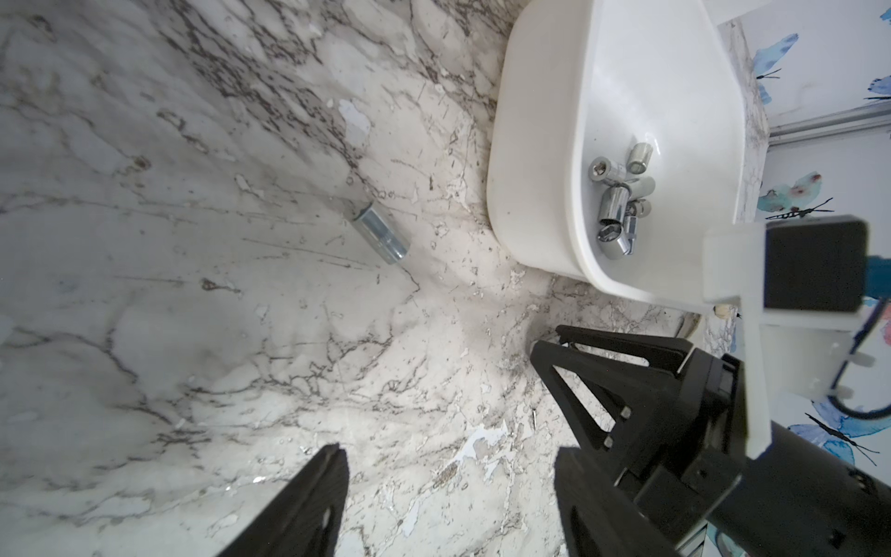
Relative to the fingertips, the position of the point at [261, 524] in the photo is lower.
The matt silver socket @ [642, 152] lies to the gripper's right.
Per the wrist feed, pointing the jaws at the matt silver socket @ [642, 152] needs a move up.
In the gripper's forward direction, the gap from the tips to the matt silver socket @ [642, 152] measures 22 centimeters.
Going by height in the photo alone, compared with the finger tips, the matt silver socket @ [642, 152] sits higher.
